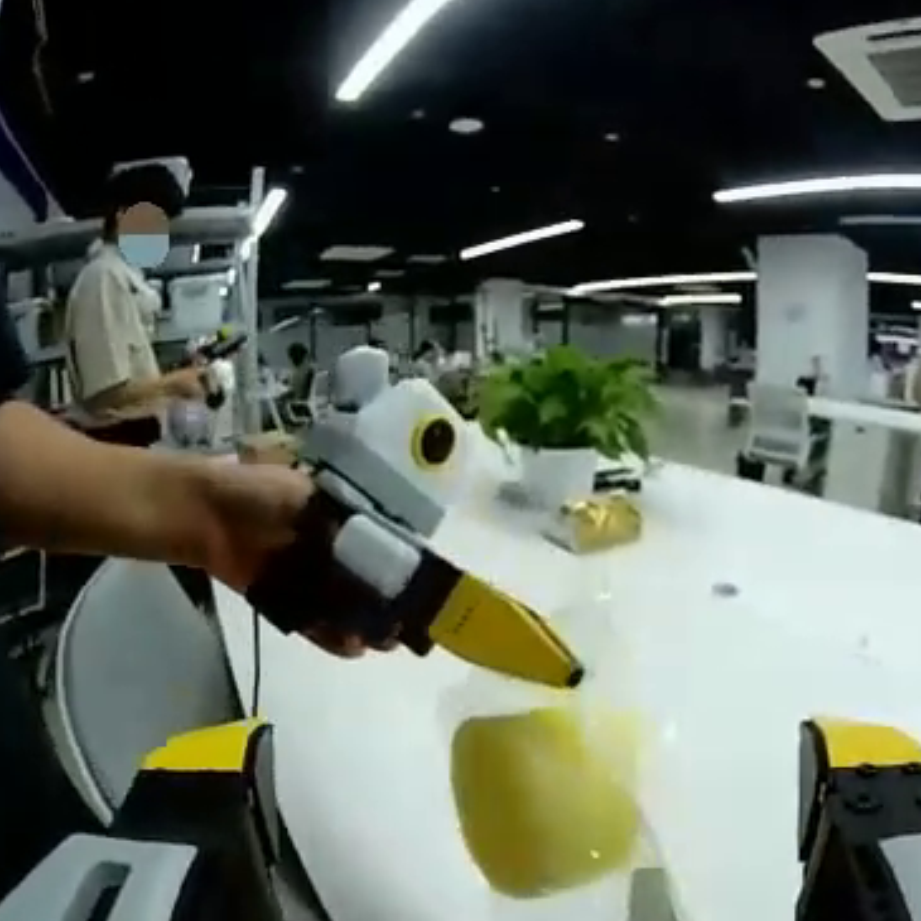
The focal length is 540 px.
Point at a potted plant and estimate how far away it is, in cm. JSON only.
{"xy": [566, 404], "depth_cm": 94.2}
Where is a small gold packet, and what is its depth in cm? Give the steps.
Location: (594, 523)
Endpoints: (553, 523), (639, 523)
Apparent size = 639 - 553 = 86 px
Real size ~ 14.3 cm
Distance from the camera = focal length * real size / apparent size = 540 * 14.3 / 86 = 89.8 cm
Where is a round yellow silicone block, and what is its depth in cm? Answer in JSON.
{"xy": [543, 780], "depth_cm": 15.5}
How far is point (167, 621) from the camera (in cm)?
43.9
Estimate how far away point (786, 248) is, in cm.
467.2
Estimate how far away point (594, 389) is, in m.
0.949
